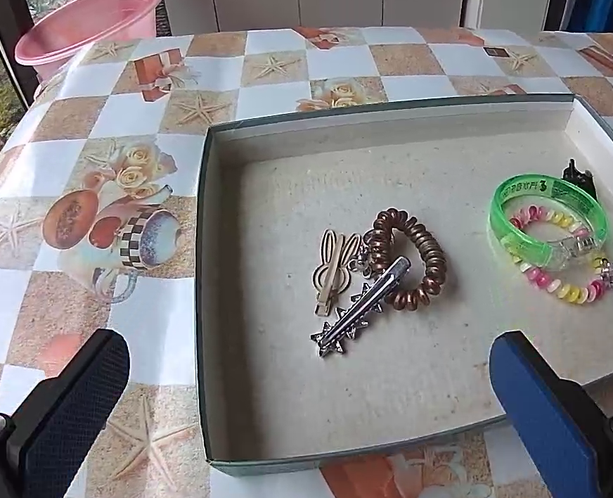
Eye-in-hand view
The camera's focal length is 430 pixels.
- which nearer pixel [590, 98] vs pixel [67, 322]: pixel [67, 322]
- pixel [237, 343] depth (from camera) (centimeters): 21.4
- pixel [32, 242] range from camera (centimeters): 25.0
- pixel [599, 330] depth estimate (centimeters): 19.8
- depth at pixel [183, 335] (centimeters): 22.1
